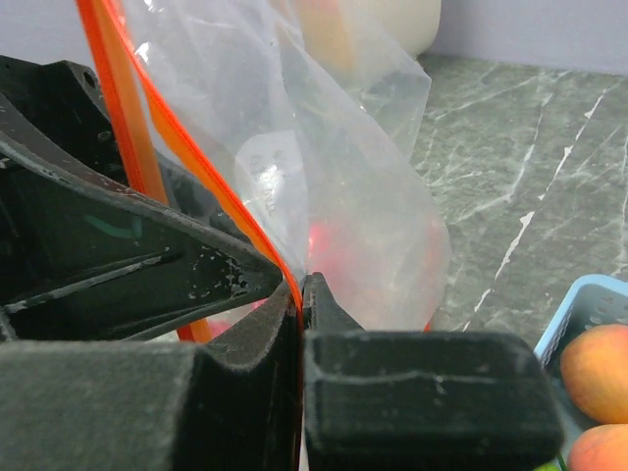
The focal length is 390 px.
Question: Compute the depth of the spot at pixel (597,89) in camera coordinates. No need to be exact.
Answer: approx. 52 centimeters

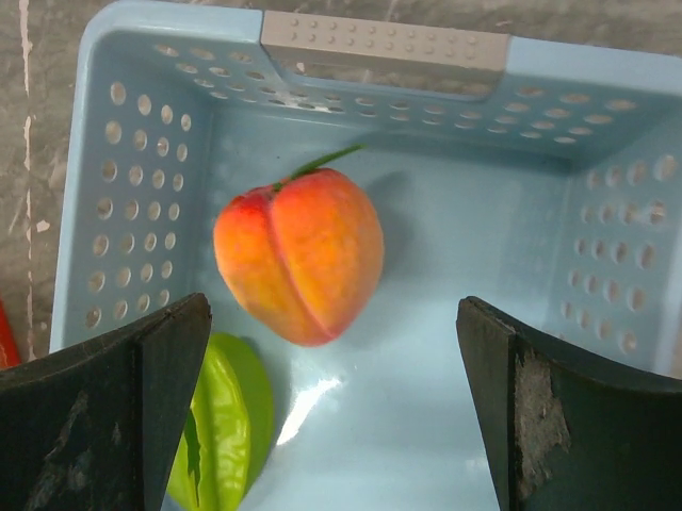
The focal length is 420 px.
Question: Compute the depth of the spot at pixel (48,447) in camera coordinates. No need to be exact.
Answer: approx. 7 centimeters

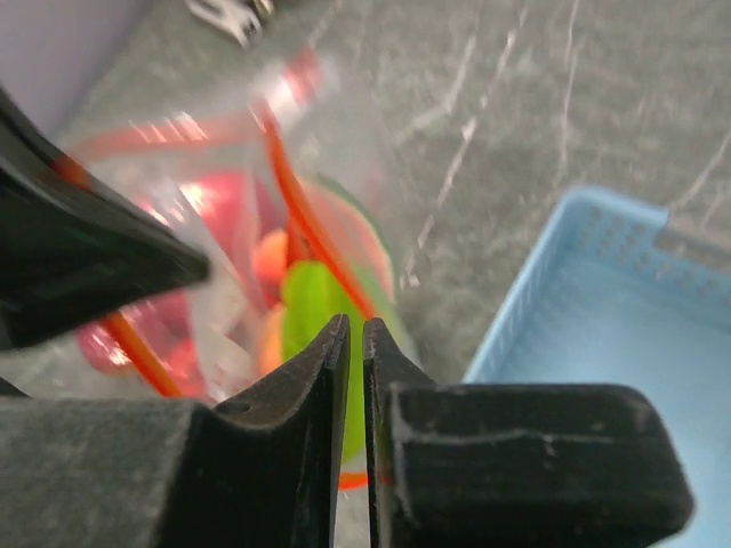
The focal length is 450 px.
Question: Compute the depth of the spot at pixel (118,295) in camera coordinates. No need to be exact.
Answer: approx. 18 centimeters

